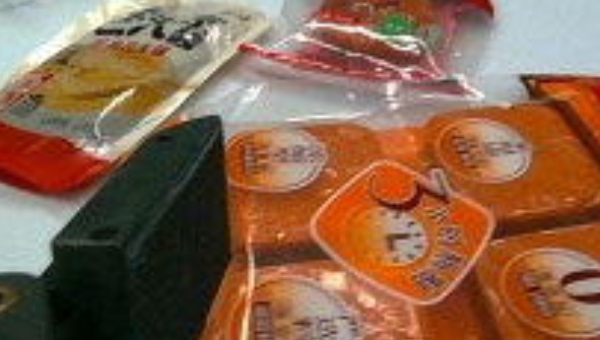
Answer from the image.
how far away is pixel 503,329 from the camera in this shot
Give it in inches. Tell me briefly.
The range from the camera to pixel 503,329 is 7.0 inches.

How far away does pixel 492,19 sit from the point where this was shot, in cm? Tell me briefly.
Measured from the camera, pixel 492,19 is 35.4 centimetres away.

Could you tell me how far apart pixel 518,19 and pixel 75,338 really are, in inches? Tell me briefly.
The distance of pixel 518,19 from pixel 75,338 is about 13.4 inches.

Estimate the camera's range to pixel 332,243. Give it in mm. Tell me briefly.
From where the picture was taken, pixel 332,243 is about 202 millimetres away.

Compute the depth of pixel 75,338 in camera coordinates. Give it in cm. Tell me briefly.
The z-distance from the camera to pixel 75,338 is 6.9 centimetres.

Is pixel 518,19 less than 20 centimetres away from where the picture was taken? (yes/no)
No.

